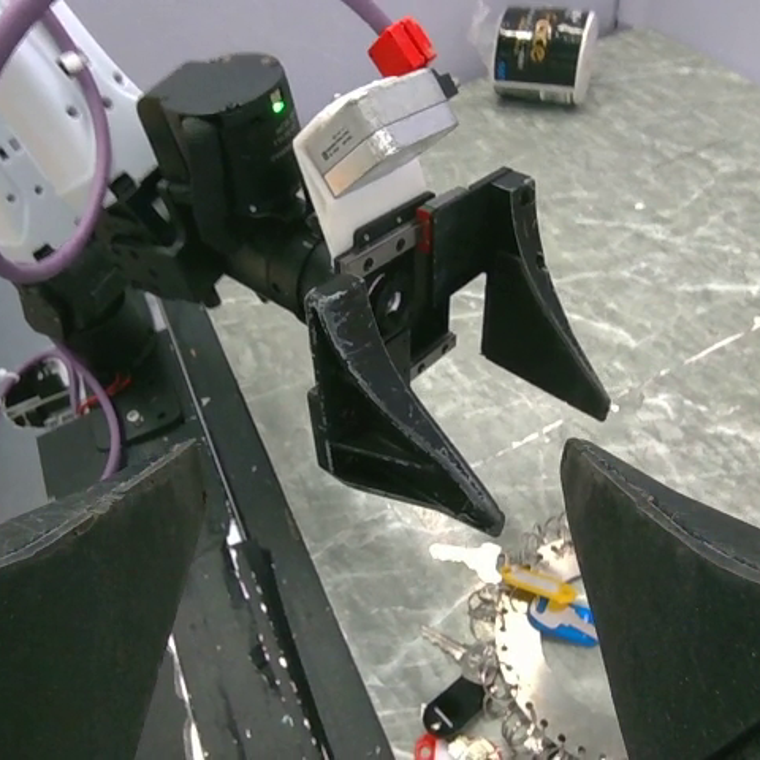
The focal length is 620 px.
### tcp to the yellow-tagged key at 520,577 along the approach axis, how far
A rough figure will do.
75 mm.

### Left or right: where is the yellow-tagged key at 520,577 relative to the jaws?
Right.

